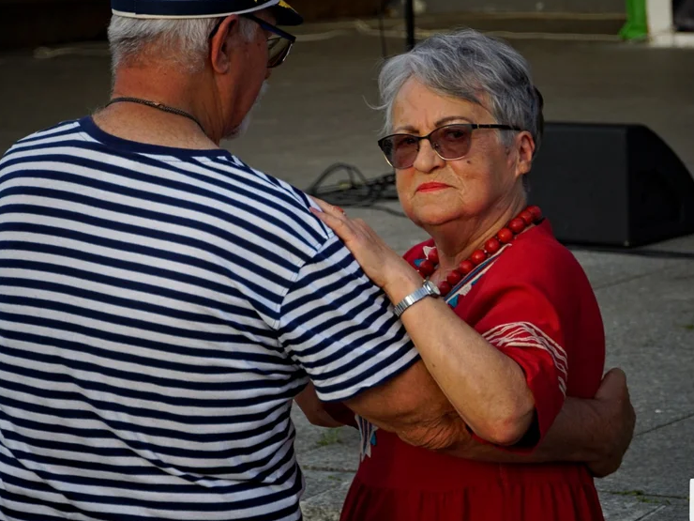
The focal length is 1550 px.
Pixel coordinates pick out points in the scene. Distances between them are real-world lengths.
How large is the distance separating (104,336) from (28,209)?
8.6 inches

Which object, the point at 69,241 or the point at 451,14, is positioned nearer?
the point at 69,241

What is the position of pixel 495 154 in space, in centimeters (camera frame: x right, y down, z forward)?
(25, -18, 265)

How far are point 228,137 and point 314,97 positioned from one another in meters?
11.9

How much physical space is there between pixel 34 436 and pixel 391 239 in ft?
18.2

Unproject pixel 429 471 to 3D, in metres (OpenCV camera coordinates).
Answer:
(0.13, 0.34, 2.49)

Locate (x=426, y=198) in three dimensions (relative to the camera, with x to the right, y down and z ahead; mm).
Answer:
(139, -109, 2721)

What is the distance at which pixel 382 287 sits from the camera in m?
2.17

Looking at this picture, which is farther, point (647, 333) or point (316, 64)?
point (316, 64)

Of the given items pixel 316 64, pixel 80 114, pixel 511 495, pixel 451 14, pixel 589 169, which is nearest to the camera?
pixel 511 495

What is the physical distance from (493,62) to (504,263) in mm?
346

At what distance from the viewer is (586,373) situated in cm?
254

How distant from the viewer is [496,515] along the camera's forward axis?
246 cm

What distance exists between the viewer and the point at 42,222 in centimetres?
218

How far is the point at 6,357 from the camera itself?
225 centimetres

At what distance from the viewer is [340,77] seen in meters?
15.7

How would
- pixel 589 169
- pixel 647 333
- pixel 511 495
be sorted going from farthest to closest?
pixel 589 169
pixel 647 333
pixel 511 495

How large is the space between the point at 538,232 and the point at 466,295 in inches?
6.9

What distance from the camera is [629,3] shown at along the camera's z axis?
18490 mm

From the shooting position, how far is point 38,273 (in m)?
2.18

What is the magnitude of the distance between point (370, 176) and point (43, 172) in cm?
776

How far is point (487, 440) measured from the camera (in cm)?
225

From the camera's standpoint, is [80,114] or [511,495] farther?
[80,114]
